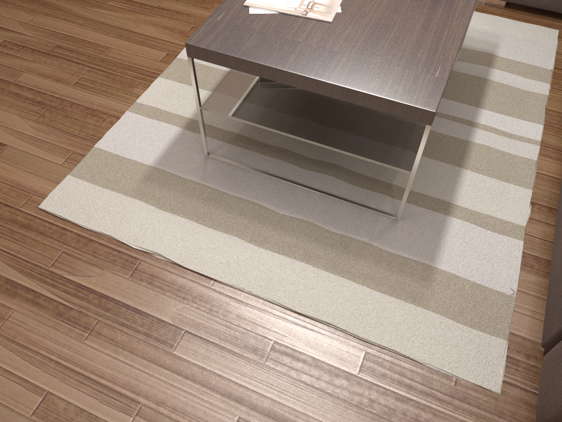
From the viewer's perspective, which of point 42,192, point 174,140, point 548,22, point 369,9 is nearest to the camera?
point 369,9

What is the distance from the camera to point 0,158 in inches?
82.0

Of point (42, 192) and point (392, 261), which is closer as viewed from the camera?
point (392, 261)

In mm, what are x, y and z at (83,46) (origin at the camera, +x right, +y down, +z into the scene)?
(-1038, -862, 2561)

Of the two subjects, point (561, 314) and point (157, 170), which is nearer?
point (561, 314)

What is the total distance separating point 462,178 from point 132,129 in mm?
1444

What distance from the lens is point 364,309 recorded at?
166 cm

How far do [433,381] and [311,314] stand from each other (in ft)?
1.43

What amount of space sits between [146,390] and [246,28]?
4.06ft

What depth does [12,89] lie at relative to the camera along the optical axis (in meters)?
2.36

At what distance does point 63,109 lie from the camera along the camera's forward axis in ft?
7.45

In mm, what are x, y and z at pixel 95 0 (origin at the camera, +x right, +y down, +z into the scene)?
(-1077, -1220, 2829)

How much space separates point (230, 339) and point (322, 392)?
34 centimetres

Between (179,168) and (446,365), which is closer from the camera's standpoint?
(446,365)

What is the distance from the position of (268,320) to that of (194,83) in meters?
0.89

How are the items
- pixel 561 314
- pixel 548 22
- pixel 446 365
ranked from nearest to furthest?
pixel 561 314
pixel 446 365
pixel 548 22

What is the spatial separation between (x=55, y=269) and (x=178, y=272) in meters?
0.44

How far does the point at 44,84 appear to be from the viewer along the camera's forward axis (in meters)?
2.38

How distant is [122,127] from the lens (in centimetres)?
219

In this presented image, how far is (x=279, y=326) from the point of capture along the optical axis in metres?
1.63

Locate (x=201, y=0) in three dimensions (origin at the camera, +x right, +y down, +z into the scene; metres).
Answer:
(-0.46, -1.22, 2.83)

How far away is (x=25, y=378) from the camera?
152 cm

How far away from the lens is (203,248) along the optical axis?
1800mm
